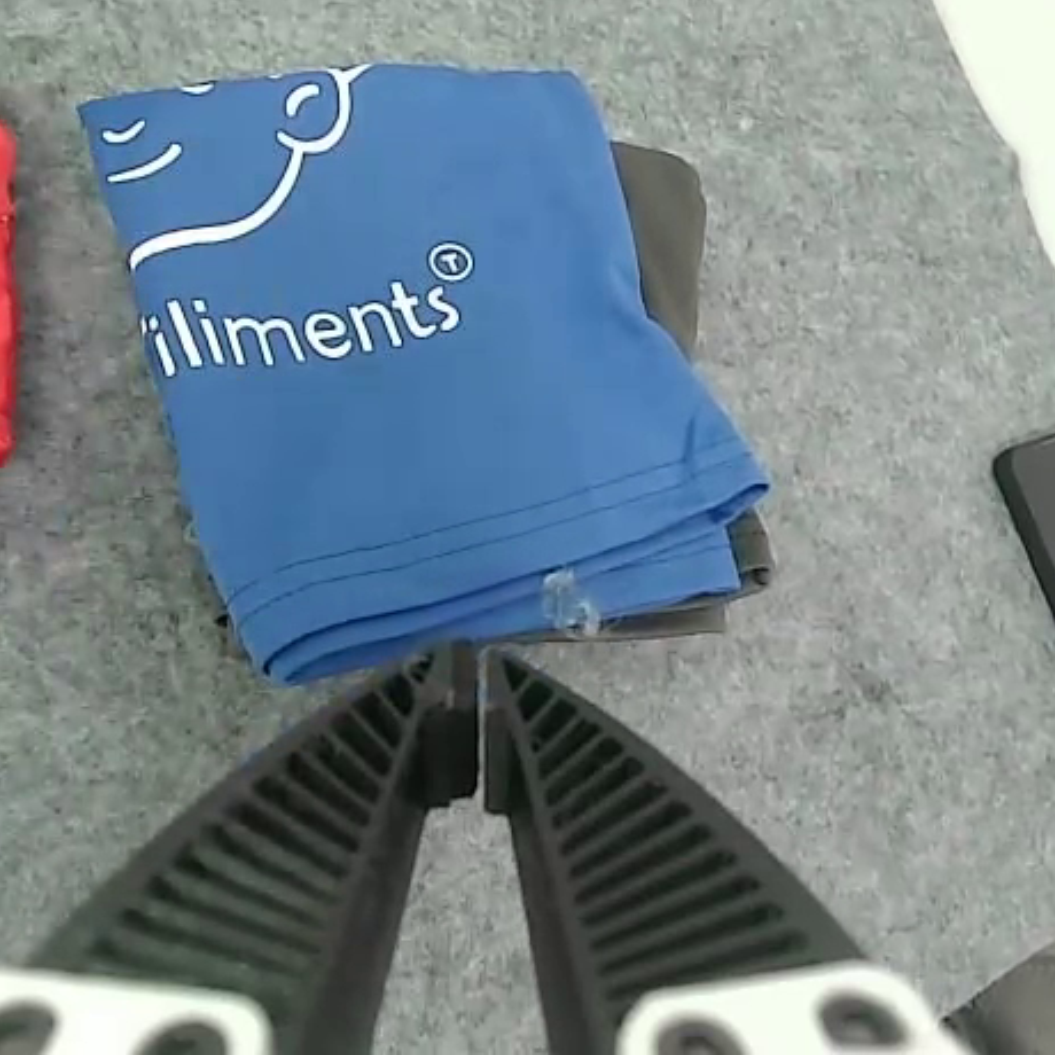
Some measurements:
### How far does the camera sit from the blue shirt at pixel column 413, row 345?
About 28.2 centimeters from the camera.

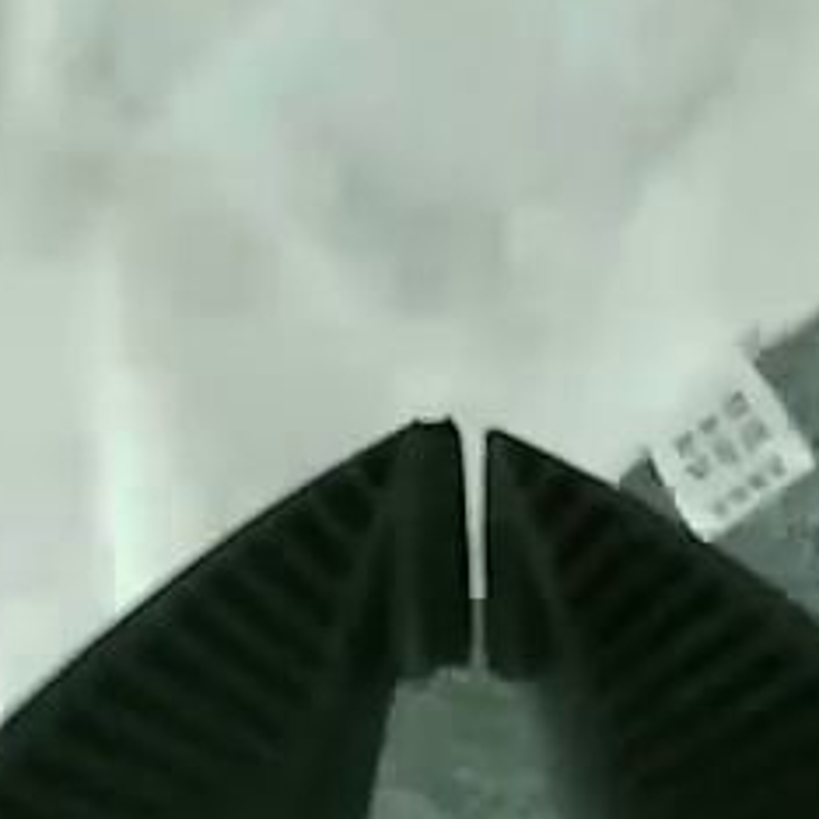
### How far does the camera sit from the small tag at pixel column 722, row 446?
About 17.7 centimeters from the camera.

